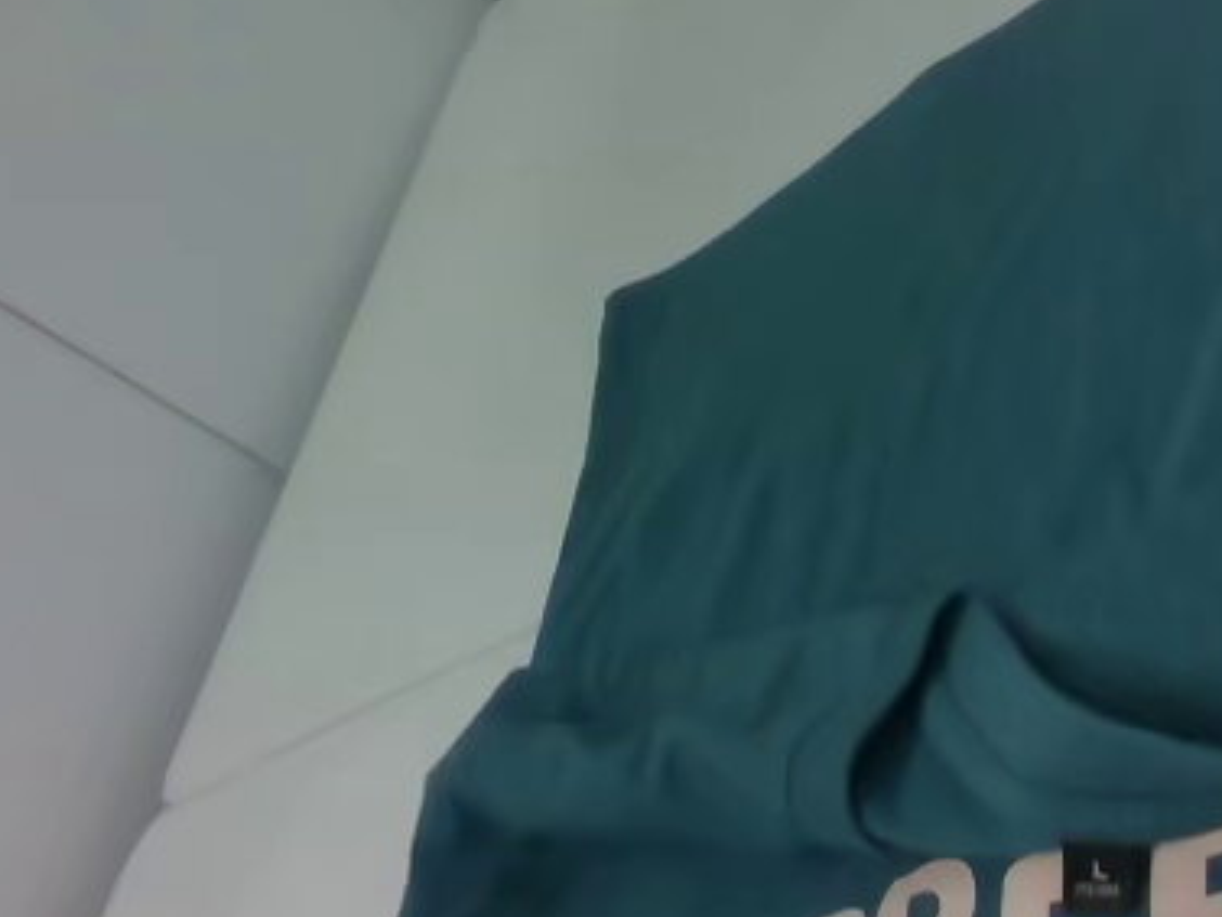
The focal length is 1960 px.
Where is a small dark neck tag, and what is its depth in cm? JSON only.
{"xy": [1096, 873], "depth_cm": 39.4}
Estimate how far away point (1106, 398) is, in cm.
49.0
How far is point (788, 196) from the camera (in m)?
0.725
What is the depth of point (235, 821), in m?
0.858
